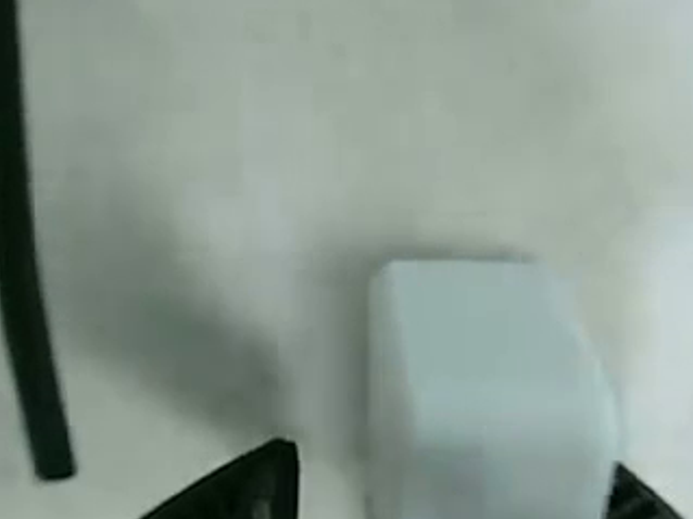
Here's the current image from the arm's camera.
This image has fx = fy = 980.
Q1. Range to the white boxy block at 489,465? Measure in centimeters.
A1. 9.8

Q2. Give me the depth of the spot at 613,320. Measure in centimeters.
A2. 12.0

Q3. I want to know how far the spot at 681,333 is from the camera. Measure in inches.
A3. 4.7

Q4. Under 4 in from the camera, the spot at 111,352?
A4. No.

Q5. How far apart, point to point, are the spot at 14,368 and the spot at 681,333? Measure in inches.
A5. 3.3

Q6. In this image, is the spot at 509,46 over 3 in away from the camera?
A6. Yes.

